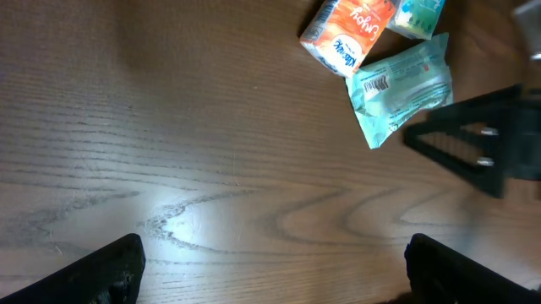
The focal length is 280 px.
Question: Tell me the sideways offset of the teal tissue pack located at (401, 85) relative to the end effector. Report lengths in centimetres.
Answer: Right 12.3 centimetres.

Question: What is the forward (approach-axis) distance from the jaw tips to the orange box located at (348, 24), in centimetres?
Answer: 17.1 centimetres.

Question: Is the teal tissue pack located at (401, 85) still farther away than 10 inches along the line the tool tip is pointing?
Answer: No.

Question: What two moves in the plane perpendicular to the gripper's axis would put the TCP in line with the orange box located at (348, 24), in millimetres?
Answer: Right 61 millimetres, then up 68 millimetres.

